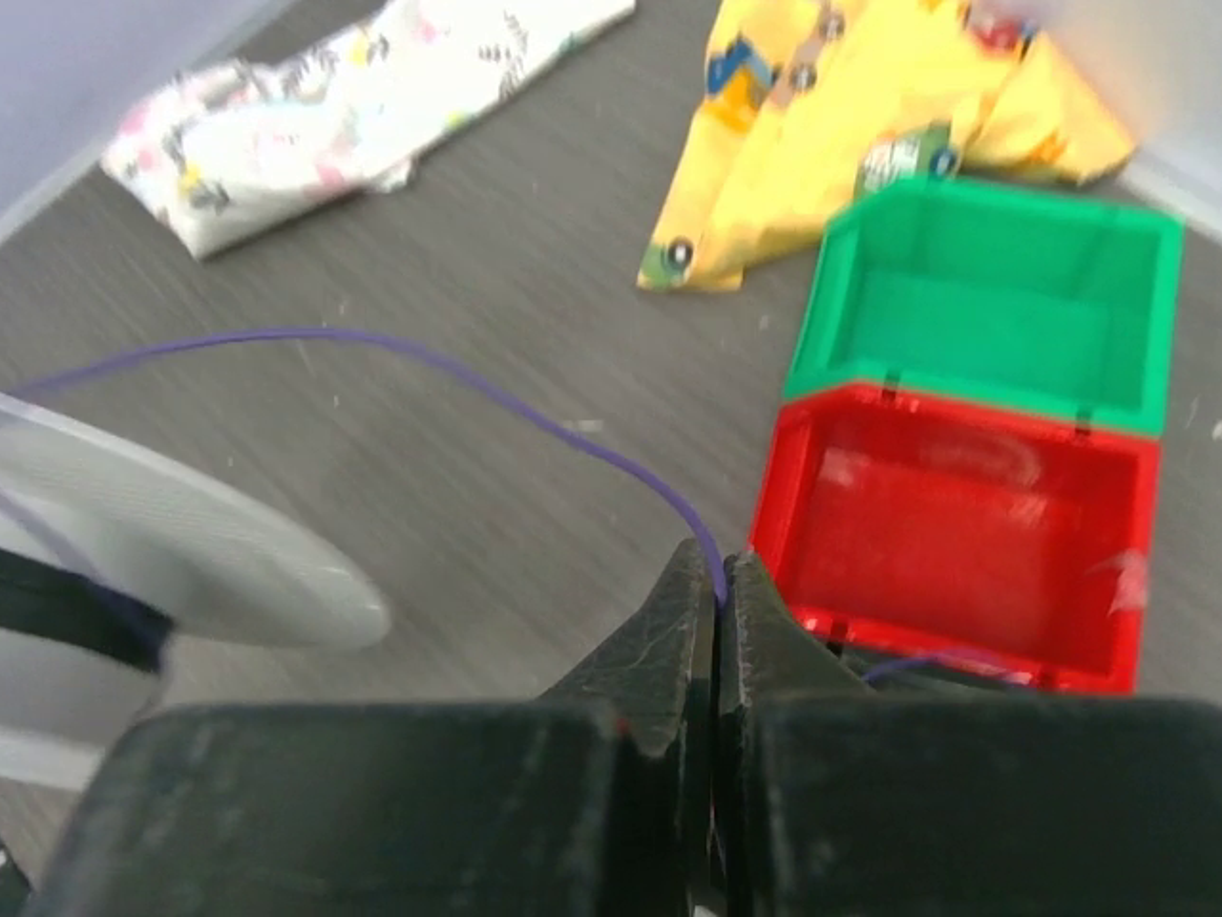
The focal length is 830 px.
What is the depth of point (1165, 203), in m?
0.504
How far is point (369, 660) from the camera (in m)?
0.453
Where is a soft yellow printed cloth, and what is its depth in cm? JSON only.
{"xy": [867, 90], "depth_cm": 52.5}
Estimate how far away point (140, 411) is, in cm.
51.9
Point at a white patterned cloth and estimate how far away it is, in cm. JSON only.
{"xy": [249, 142], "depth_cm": 52.6}
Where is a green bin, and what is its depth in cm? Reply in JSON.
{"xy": [997, 291], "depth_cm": 48.5}
